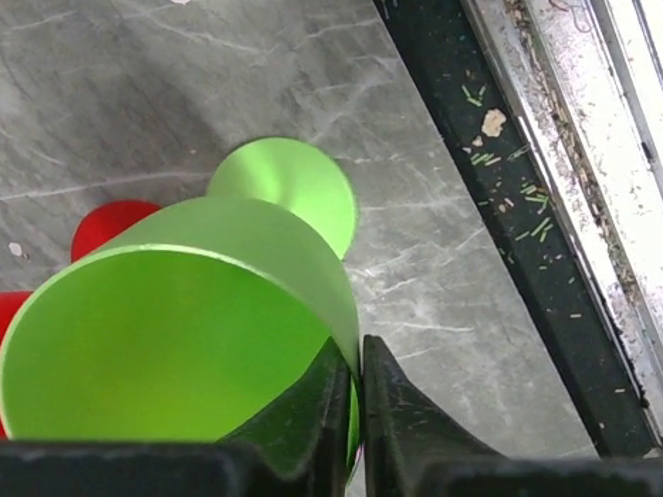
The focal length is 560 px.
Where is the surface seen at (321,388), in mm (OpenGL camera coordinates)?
(-2, -26, -101)

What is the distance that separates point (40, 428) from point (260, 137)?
16.9 centimetres

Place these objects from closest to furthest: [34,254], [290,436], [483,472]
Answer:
[483,472], [290,436], [34,254]

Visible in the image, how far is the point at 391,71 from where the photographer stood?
254mm

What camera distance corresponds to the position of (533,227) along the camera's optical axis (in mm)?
287

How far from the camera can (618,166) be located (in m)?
0.257

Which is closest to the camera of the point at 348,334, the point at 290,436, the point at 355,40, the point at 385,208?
the point at 290,436

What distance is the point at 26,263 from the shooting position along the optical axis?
1.002ft

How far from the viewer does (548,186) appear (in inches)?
10.84

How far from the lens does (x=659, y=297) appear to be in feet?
0.907

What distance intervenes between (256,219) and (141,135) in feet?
0.501

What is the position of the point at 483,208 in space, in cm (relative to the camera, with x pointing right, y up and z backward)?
(7.9, 2.1, -28.7)

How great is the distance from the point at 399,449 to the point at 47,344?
103 millimetres

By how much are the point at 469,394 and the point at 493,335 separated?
39mm

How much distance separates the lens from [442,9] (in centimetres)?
25.6

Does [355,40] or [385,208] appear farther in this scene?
[385,208]

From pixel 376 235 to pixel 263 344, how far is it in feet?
0.356

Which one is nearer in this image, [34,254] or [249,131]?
[249,131]

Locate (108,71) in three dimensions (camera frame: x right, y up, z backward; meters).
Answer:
(-0.103, 0.082, -0.266)

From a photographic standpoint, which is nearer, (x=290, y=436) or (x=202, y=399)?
(x=290, y=436)

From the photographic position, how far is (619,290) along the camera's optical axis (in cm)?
27.6

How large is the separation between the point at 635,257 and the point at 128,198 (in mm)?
257

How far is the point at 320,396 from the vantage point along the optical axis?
0.097 meters
